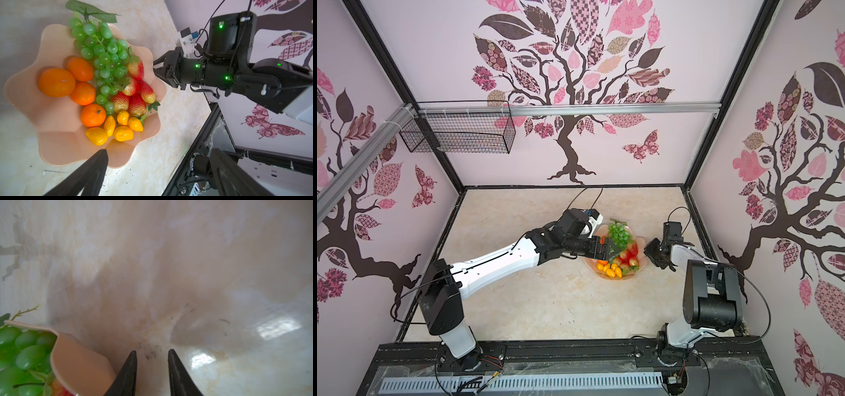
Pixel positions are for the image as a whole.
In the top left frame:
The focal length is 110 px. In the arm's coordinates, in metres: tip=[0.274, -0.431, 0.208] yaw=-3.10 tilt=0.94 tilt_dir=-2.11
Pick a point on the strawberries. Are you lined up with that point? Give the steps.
Strawberries: at (135, 103)
Going straight down, the gripper lands at: (109, 140)
Error right in the image ≈ 0.047 m
Error up in the image ≈ 0.071 m
Image right, in the arm's axes = (cos(yaw), sin(yaw)) = (cos(-3.10), sin(-3.10)) = (-0.999, -0.042)
Image up, in the arm's axes = (-sin(yaw), cos(yaw)) = (0.042, -0.999)
Move = error right * image right + error up * image up = 0.047 * (-0.999, -0.042) + 0.071 * (0.042, -0.999) = (-0.044, -0.073) m
Goal = tip + move = (0.274, -0.431) + (-0.044, -0.073) = (0.230, -0.504) m
Distance to move = sqrt((-0.044)^2 + (-0.073)^2) = 0.085 m
Lined up (within 0.02 m)? 0.085 >= 0.02, so no
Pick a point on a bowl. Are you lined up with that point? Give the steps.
Bowl: at (51, 118)
Going straight down, the gripper lands at: (109, 140)
Error right in the image ≈ -0.092 m
Error up in the image ≈ 0.035 m
Image right, in the arm's axes = (cos(yaw), sin(yaw)) = (cos(-3.10), sin(-3.10)) = (-0.999, -0.042)
Image up, in the arm's axes = (-sin(yaw), cos(yaw)) = (0.042, -0.999)
Move = error right * image right + error up * image up = -0.092 * (-0.999, -0.042) + 0.035 * (0.042, -0.999) = (0.093, -0.031) m
Goal = tip + move = (0.274, -0.431) + (0.093, -0.031) = (0.367, -0.462) m
Distance to move = sqrt(0.093^2 + (-0.031)^2) = 0.098 m
Lined up (within 0.02 m)? 0.098 >= 0.02, so no
